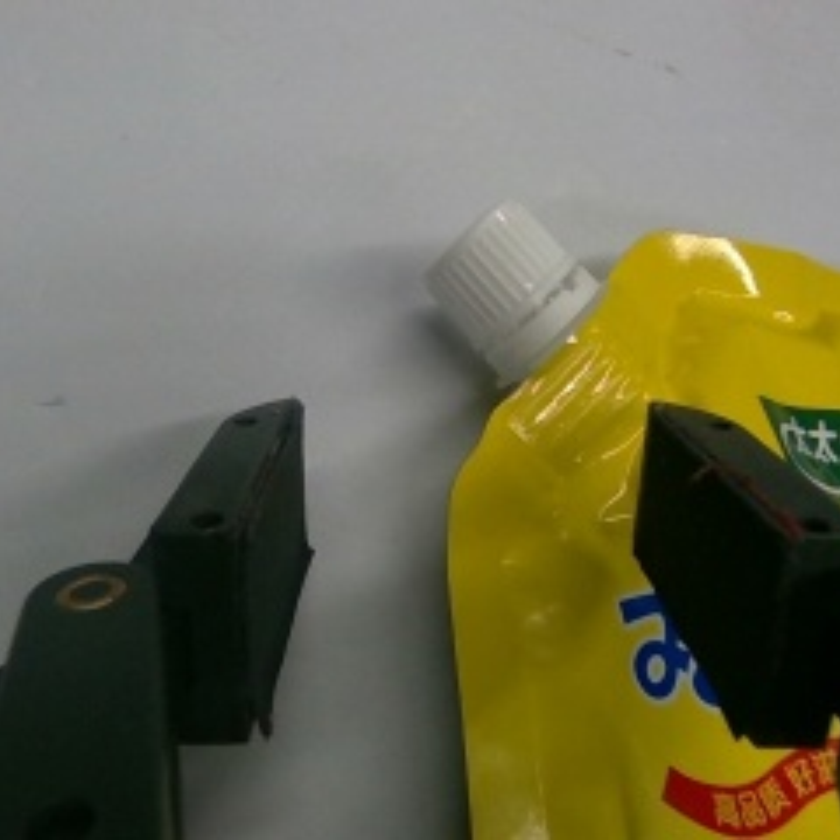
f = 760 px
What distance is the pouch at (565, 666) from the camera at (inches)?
3.9in

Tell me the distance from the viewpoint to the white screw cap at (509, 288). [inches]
4.6in

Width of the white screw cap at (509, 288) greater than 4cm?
no

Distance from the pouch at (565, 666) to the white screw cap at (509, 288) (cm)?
5.6cm

